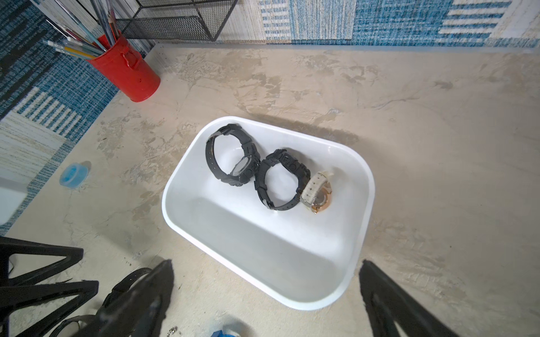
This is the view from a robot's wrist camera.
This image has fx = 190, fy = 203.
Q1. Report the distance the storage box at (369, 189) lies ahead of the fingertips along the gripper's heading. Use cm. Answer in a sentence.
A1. Counting only the direction the gripper points, the storage box at (369, 189) is ahead of the jaw tips by 10.0 cm.

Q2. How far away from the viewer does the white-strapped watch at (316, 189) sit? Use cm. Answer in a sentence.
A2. From where the picture was taken, the white-strapped watch at (316, 189) is about 21.5 cm away.

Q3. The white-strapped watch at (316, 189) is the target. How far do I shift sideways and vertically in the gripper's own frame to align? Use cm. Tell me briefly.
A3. Shift 5.5 cm to the right and 3.0 cm down.

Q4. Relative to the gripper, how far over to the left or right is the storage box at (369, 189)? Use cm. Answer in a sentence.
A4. The side-to-side move that centers the gripper on the storage box at (369, 189) is 10.2 cm to the right.

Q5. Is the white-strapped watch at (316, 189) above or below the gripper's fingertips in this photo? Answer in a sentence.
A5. In the photo, the white-strapped watch at (316, 189) is above the gripper's fingertips.

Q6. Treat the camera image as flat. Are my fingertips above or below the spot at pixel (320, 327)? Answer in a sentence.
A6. The fingertips appear above the spot at pixel (320, 327) in the camera image.

